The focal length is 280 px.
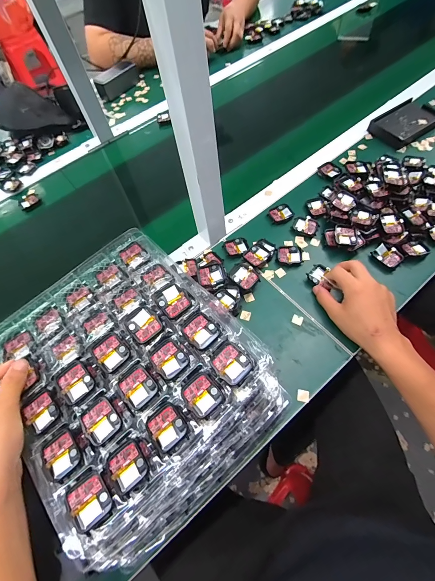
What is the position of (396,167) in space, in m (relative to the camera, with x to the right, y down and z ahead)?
(0.335, -0.230, 0.533)

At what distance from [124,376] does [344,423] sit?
19.09 inches

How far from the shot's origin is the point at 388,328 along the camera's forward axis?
39.2 cm

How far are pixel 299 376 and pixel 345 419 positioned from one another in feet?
0.891

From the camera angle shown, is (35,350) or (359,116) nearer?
(35,350)

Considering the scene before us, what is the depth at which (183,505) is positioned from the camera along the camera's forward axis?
1.090 feet

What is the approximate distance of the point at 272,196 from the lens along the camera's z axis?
58.3 centimetres

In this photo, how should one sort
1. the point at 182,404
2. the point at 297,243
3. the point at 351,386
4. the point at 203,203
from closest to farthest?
1. the point at 182,404
2. the point at 203,203
3. the point at 297,243
4. the point at 351,386

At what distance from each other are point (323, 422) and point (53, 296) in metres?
0.588

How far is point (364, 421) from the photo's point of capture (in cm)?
58.4

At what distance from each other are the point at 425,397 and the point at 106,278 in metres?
0.458

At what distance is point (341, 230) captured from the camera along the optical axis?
19.60 inches

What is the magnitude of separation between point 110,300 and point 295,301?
28.7cm

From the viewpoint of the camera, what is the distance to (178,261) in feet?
1.658

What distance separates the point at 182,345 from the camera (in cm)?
34.3

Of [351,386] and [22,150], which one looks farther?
[22,150]

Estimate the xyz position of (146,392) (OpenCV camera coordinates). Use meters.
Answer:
(-0.081, 0.115, 0.323)

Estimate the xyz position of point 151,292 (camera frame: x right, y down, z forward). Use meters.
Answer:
(-0.089, 0.003, 0.380)

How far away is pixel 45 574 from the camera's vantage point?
313mm

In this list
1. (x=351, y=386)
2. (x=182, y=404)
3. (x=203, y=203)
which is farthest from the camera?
(x=351, y=386)

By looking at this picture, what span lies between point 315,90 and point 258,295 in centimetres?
129.7

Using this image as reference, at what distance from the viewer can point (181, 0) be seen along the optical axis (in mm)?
250

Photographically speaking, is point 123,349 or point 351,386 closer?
point 123,349
